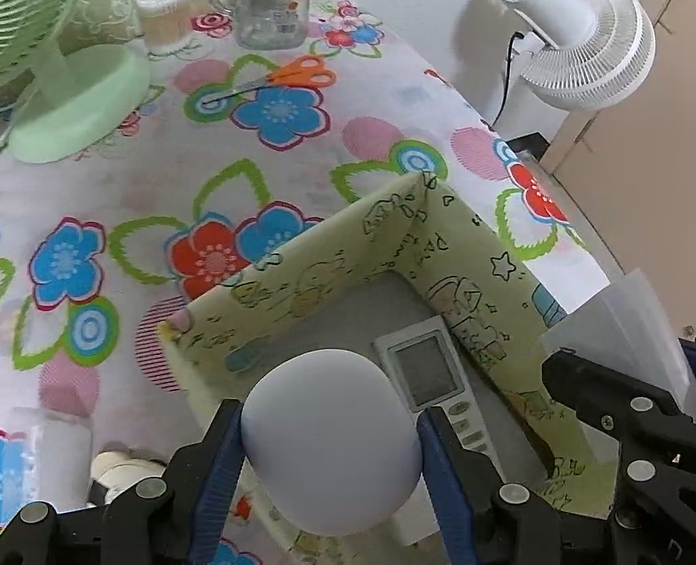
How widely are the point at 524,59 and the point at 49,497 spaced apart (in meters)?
0.798

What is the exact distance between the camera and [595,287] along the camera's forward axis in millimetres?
300

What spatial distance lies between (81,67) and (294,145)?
0.268 m

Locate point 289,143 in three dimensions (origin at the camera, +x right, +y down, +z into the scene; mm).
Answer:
(-48, -116, 324)

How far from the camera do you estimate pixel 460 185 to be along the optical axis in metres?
0.324

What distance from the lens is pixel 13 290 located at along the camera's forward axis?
0.249 metres

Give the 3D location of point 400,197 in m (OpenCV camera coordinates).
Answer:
(0.025, -0.042, 0.196)

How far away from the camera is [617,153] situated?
1.024 meters

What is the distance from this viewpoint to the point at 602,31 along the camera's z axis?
472 mm

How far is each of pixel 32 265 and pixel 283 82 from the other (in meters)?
0.280

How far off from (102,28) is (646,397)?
56.9 centimetres

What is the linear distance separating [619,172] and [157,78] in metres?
1.266

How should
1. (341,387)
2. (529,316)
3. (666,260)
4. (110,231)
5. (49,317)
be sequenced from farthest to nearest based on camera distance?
(666,260)
(110,231)
(49,317)
(529,316)
(341,387)

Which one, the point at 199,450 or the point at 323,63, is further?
the point at 323,63

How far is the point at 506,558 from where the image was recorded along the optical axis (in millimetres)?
59

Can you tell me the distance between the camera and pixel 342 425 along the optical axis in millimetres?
104

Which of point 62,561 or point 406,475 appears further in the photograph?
point 406,475

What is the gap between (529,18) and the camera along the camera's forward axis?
49.0 cm

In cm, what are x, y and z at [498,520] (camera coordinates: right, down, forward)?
(3.1, 4.8, 6.9)

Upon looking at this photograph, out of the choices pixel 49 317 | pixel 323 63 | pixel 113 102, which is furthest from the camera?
pixel 323 63

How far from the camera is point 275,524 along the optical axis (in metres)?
0.128

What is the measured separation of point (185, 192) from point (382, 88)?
8.28 inches

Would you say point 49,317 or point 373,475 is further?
point 49,317
